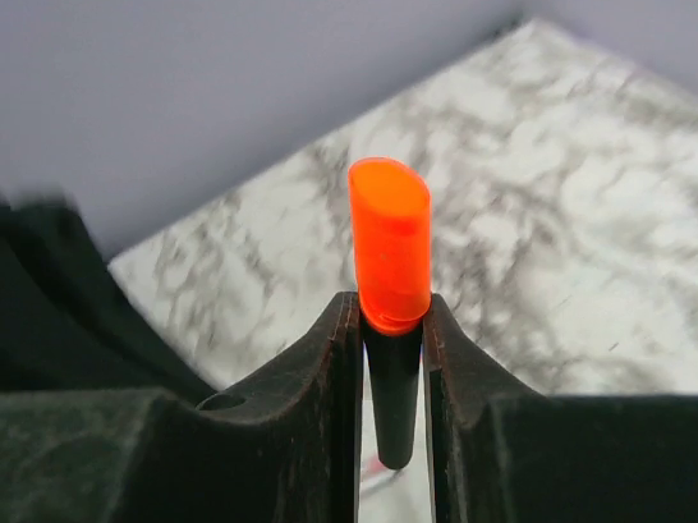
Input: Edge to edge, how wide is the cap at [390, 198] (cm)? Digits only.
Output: 1.7
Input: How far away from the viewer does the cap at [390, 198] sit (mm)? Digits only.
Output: 104
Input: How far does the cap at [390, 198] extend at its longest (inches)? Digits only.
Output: 1.7
